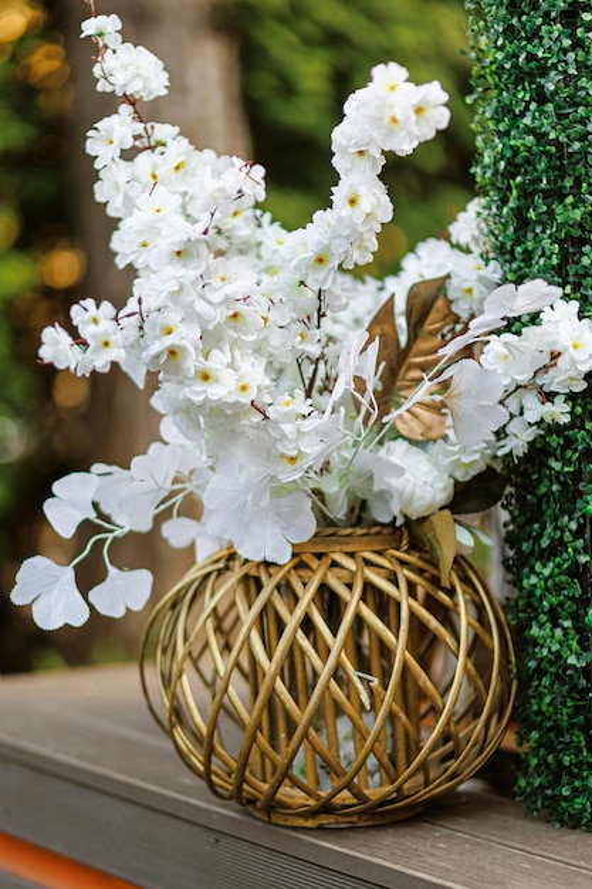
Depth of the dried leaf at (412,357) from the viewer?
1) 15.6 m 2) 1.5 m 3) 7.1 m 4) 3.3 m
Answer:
2)
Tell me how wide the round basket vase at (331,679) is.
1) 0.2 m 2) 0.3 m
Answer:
2)
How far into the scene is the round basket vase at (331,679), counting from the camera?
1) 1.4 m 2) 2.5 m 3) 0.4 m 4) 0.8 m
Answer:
1)
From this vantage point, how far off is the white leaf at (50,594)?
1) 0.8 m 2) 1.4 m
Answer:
2)
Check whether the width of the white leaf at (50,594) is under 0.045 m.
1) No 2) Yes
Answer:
1)
